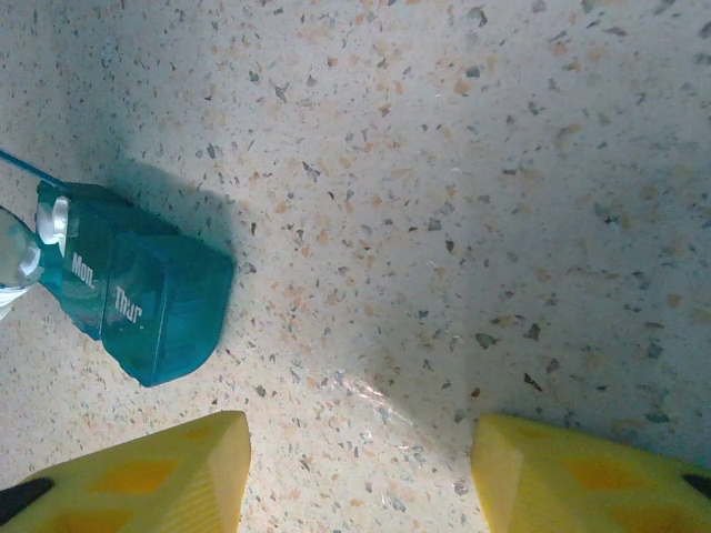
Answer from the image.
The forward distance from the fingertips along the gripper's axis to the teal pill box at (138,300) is 3.6 centimetres.
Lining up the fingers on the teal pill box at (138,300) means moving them 6.3 centimetres to the left and 1.1 centimetres up.
